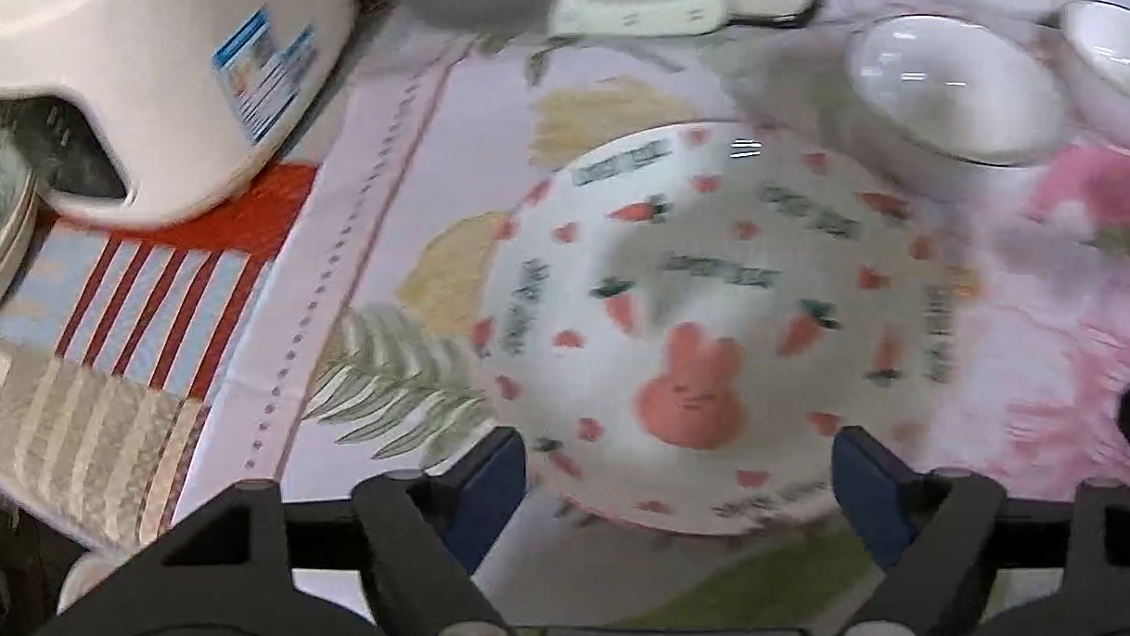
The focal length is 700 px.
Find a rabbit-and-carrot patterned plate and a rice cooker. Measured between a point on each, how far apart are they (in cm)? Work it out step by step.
Rabbit-and-carrot patterned plate: at (707, 297), depth ~ 31.2 cm
Rice cooker: at (155, 17), depth ~ 24.8 cm
Offset in the image plane ~ 29.7 cm
Depth offset = 31.2 - 24.8 = 6.4 cm
Straight-line distance = sqrt(offset in the image plane**2 + depth offset**2) = sqrt(29.7**2 + 6.4**2) = 30.4 cm
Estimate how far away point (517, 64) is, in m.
0.415
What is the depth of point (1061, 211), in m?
0.347
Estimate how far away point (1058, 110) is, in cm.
31.4
